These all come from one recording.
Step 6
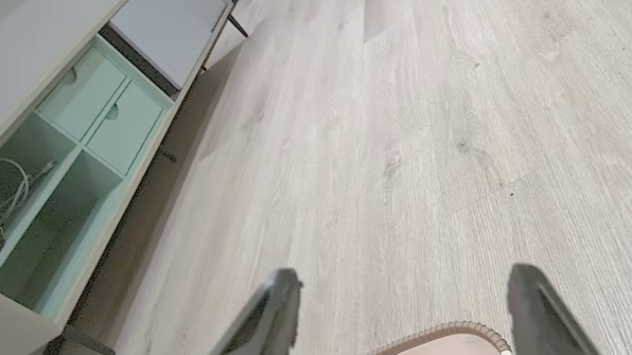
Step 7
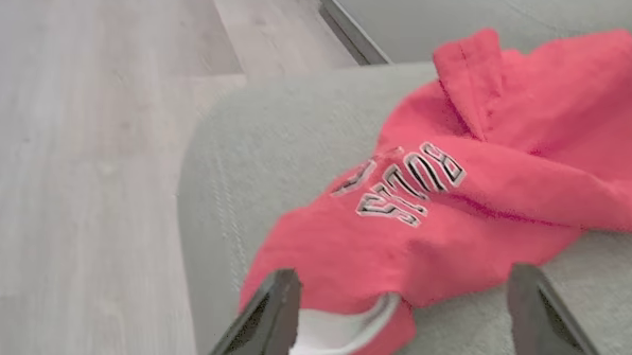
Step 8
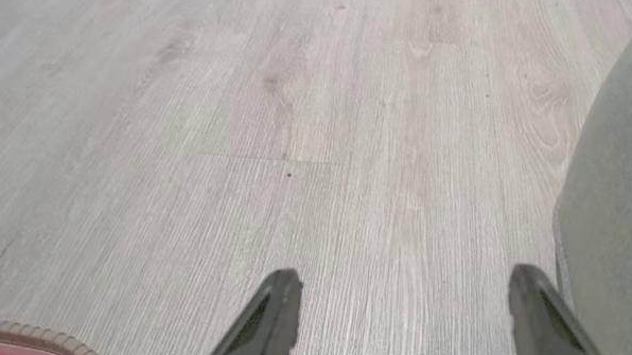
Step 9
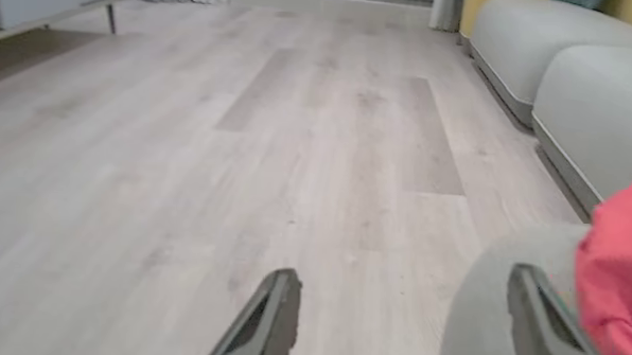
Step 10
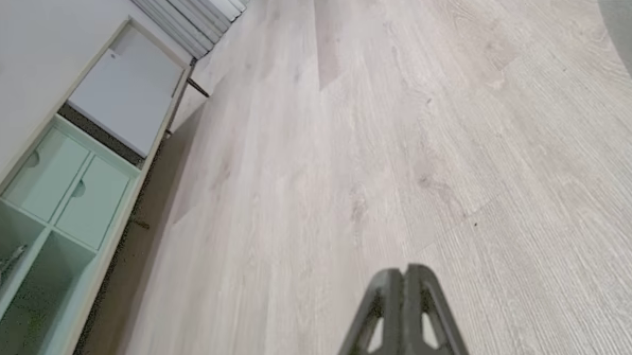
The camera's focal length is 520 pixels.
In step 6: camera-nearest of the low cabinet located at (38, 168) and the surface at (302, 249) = The surface at (302, 249).
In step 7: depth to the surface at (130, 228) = 0.87 m.
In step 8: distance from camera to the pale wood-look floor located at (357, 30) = 0.89 m.
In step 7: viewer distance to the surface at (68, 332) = 0.70 m.
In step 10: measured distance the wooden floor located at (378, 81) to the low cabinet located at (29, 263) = 1.06 m.
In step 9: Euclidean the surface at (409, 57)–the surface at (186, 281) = 2.25 m.
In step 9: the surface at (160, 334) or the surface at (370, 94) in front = The surface at (160, 334).
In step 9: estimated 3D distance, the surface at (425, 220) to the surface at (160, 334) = 0.64 m.
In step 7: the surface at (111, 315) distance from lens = 0.72 m.
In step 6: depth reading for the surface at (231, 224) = 1.46 m.
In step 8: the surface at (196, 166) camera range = 0.66 m.
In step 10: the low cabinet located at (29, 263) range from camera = 1.54 m.
